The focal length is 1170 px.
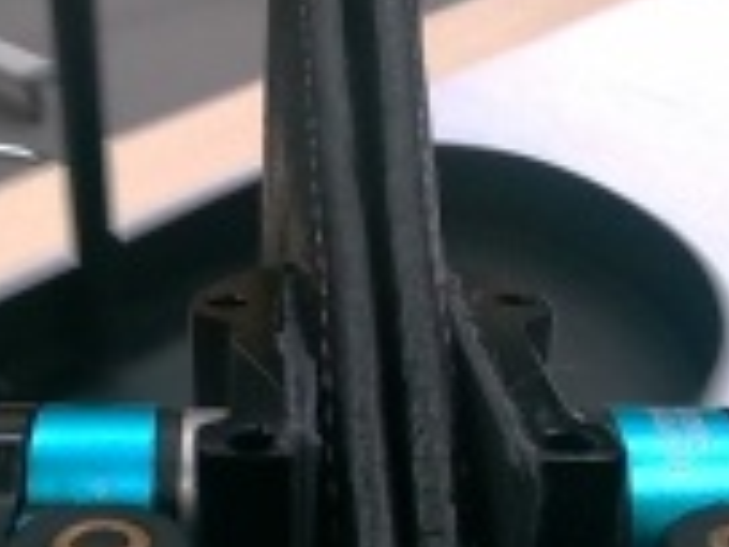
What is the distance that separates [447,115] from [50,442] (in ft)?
1.28

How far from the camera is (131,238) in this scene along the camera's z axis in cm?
33.4

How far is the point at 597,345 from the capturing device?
355mm

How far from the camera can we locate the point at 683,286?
1.144ft

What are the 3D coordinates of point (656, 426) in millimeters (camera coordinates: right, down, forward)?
(22, 12, 91)

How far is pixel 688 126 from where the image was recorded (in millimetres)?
474

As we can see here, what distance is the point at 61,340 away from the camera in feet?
1.08

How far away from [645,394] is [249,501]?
272 millimetres

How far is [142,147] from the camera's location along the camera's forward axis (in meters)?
0.46

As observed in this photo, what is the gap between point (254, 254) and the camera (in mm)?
375

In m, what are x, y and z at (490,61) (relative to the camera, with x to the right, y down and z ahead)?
(0.052, -0.089, 0.512)

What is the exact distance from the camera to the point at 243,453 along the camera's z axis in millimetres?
82

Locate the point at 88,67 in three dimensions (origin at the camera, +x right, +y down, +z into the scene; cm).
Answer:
(-6.7, -5.0, 28.2)

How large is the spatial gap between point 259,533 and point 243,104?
422mm

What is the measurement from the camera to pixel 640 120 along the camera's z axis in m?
0.47
